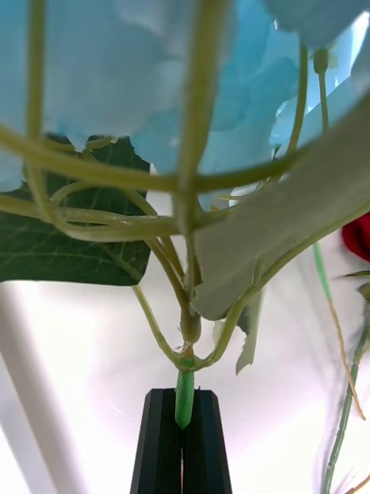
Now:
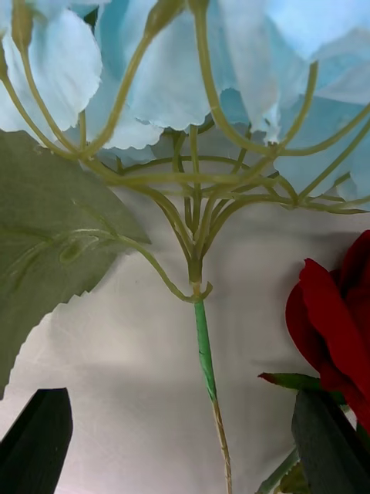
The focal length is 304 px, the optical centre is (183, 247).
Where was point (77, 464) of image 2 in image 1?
[247, 383]
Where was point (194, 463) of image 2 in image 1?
[313, 357]
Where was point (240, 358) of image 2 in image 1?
[323, 279]
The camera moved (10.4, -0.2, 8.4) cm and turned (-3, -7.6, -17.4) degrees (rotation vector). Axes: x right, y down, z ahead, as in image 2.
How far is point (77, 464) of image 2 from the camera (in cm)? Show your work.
In image 1: (247, 383)
Lens distortion: too large to triangulate
Depth ≈ 15.5 cm
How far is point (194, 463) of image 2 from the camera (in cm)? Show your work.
In image 1: (313, 357)
Lens distortion: small
Without the rotation = (313, 357) rotated by (3, 7.6, 17.4) degrees = (321, 387)
Shift in x = 321 - 194 = 127 px
Pixels from centre = 321 - 183 = 138 px
Depth = (focal length * move right - pixels from centre * move ahead) / shift = (304 * 10.4 - 138 * 8.4) / 127 = (3161.6 - 1159.2) / 127 = 2002.4 / 127 = 15.8 cm
